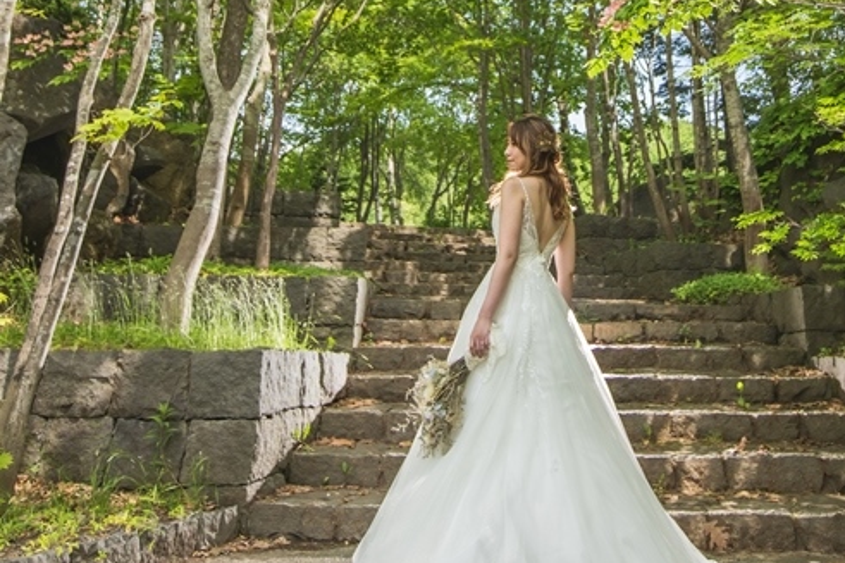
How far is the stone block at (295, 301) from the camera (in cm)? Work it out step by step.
Edges: (292, 276), (305, 321)
Physical size ≈ 40.5 cm
Size in the image = √((305 - 292)² + (321 - 276)²) = 47 px
Focal length ≈ 950 px
Depth = focal length · physical size / size in the image = 950 · 40.5 / 47 = 818.6 cm
